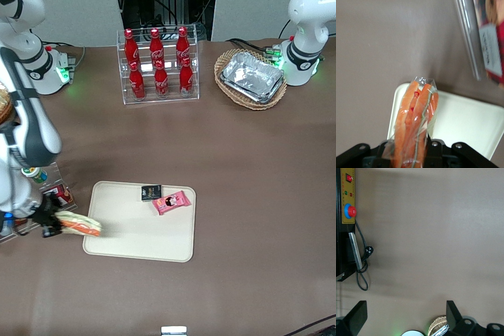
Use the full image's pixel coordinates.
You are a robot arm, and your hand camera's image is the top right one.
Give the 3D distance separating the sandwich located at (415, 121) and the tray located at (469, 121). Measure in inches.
9.2in.
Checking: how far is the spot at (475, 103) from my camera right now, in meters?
0.311m.
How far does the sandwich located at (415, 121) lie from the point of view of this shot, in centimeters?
13.3cm.
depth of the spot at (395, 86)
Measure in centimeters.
33.2cm.
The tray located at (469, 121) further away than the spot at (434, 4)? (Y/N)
Y.
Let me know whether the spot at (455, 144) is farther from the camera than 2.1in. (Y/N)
Y.
